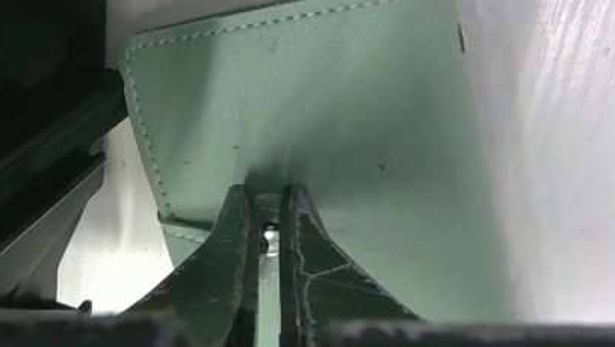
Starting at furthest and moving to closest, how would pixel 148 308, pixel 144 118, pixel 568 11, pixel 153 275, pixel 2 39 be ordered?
1. pixel 153 275
2. pixel 144 118
3. pixel 568 11
4. pixel 2 39
5. pixel 148 308

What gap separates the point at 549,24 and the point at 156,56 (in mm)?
86

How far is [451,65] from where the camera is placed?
0.140 metres

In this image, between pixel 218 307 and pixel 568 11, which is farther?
pixel 568 11

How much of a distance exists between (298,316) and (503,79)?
8.5 cm

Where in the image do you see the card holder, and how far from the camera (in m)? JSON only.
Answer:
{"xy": [321, 106], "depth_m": 0.147}

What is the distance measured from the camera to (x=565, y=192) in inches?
5.88

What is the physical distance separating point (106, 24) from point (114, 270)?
0.239 ft

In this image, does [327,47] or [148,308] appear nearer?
[148,308]

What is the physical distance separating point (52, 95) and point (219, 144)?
41 mm

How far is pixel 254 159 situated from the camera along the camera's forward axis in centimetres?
15.5

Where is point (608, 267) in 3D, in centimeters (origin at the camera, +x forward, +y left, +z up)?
(15.5, -6.9, -2.1)

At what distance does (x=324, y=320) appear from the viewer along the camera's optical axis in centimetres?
7.6

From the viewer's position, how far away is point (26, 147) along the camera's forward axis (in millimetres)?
114

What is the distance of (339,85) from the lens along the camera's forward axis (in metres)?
0.144

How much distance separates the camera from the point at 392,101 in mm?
144

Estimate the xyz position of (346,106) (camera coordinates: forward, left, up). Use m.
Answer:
(0.146, -0.009, 0.015)

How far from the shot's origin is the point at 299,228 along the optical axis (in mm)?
112
